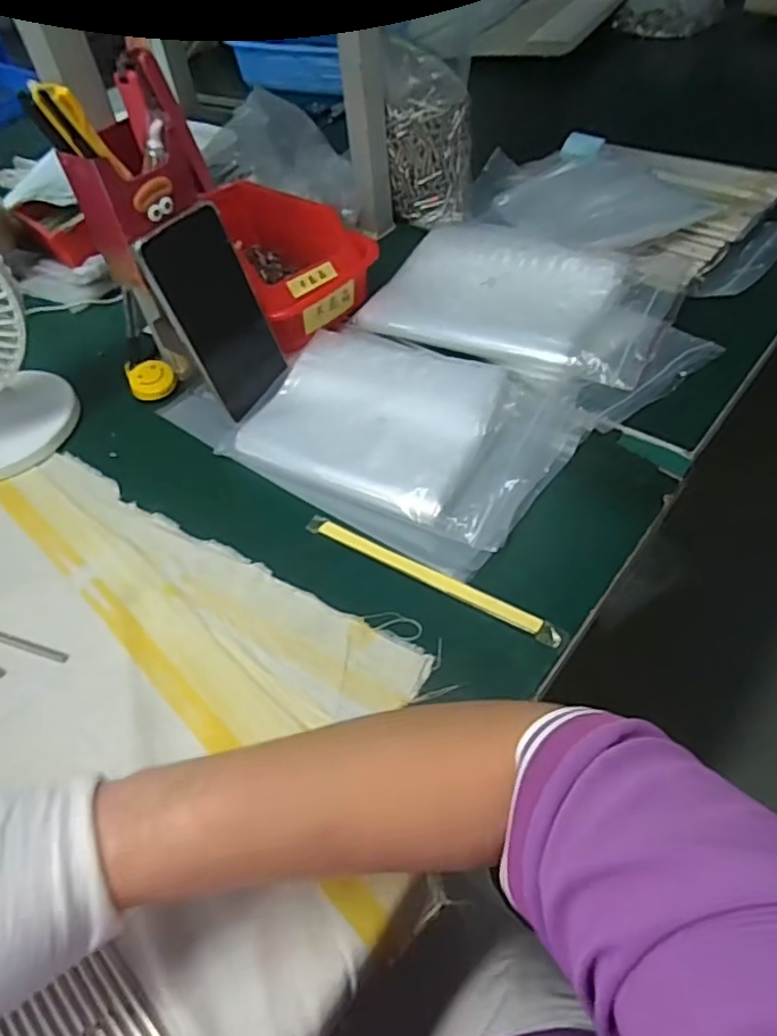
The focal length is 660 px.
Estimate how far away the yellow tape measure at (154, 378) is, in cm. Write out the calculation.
Endpoints: (127, 380), (178, 380)
Actual size ≈ 4.8 cm
Size in pixels = 178 − 127 = 51 px
Depth = focal length × actual size ÷ size in pixels = 660 × 4.8 ÷ 51 = 62.1 cm
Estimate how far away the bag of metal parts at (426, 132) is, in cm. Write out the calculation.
Endpoints: (422, 48), (429, 229)
Actual size ≈ 19.3 cm
Size in pixels = √((429 − 422)² + (229 − 48)²) = 181 px
Depth = focal length × actual size ÷ size in pixels = 660 × 19.3 ÷ 181 = 70.4 cm
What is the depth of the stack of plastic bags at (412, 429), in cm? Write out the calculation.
Endpoints: (278, 388), (552, 480)
Actual size ≈ 23.1 cm
Size in pixels = √((552 − 278)² + (480 − 388)²) = 289 px
Depth = focal length × actual size ÷ size in pixels = 660 × 23.1 ÷ 289 = 52.8 cm
